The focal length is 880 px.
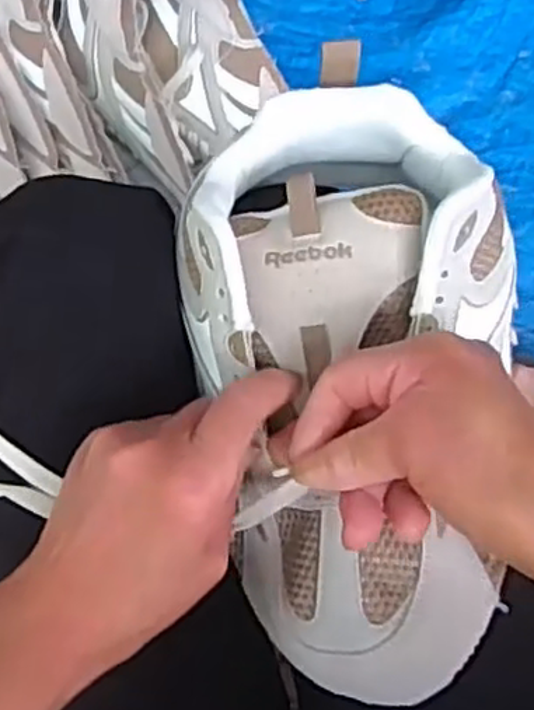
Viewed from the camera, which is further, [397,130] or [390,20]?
[390,20]

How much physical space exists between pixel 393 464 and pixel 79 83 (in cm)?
45.8

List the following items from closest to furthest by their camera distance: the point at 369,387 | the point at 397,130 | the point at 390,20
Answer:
the point at 369,387 < the point at 397,130 < the point at 390,20

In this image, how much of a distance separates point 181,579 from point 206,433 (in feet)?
0.166

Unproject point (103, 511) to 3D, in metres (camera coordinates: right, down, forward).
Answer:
(-0.057, 0.053, 0.302)

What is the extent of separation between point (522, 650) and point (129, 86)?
1.498ft

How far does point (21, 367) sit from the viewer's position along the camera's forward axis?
344 mm

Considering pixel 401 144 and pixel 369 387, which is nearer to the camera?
pixel 369 387

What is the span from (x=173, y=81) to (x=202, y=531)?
1.338 feet

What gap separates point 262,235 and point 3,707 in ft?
0.650

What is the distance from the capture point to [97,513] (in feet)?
0.995

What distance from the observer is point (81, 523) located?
30.7cm

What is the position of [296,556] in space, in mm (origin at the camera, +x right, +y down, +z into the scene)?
(11, 81, 366)

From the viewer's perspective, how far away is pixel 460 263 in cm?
34.5

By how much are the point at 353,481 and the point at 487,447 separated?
4.9 cm

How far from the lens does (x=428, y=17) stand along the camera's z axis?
748 millimetres

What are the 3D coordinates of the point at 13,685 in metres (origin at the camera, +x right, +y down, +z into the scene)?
(-0.086, 0.110, 0.295)

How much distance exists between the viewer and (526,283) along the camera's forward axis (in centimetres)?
73.4

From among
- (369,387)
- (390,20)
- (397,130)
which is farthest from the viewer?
(390,20)

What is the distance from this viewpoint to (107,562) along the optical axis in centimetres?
29.6

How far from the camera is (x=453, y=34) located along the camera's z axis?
2.441 ft

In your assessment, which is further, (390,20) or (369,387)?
(390,20)

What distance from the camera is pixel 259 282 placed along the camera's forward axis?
352mm
